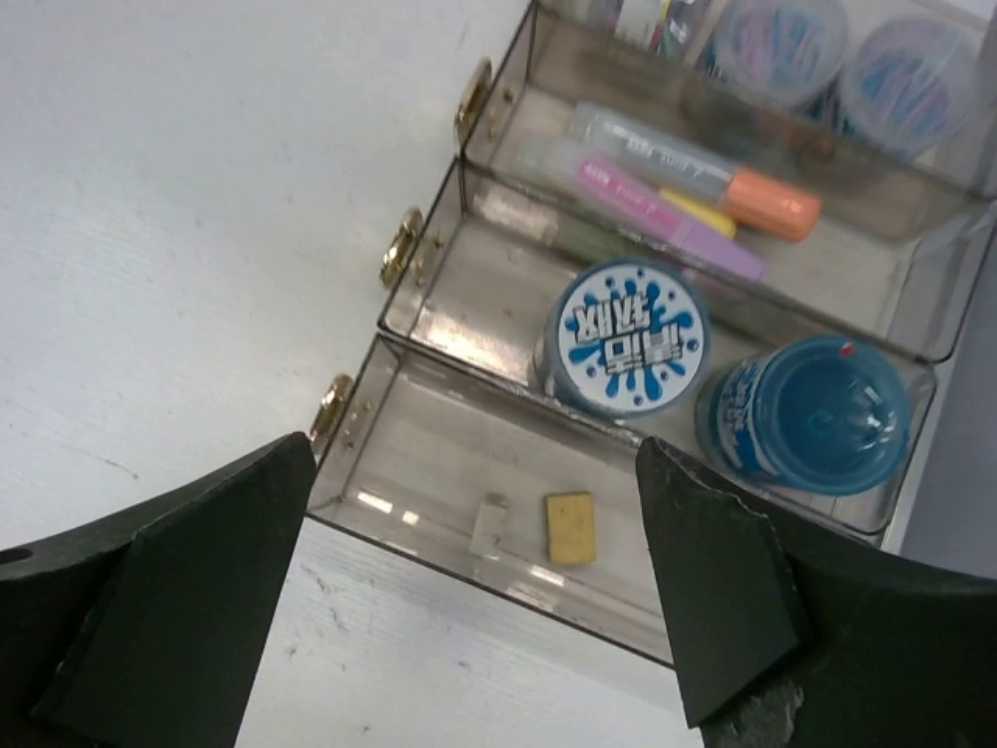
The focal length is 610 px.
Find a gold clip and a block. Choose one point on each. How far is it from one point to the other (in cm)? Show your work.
Gold clip: pixel (393, 264), depth: about 26.7 cm
Block: pixel (569, 510), depth: about 29.1 cm
Difference across the image: about 13.8 cm
Depth difference = 29.1 - 26.7 = 2.4 cm
Straight-line distance = sqrt(difference across the image^2 + depth difference^2) = sqrt(13.8^2 + 2.4^2) = 14.0 cm
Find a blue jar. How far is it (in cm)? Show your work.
Pixel: (812, 416)
Edge pixels: (703, 391), (908, 429)
Span in pixels = sqrt((908 - 703)^2 + (429 - 391)^2) = 208 px
Real span: about 8.7 cm
Distance = focal length * real span / span in pixels = 610 * 8.7 / 208 = 25.5 cm
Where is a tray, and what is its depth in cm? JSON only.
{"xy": [891, 257], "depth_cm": 32.1}
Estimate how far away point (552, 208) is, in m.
0.28
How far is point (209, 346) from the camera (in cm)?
30.6
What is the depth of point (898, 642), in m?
0.06
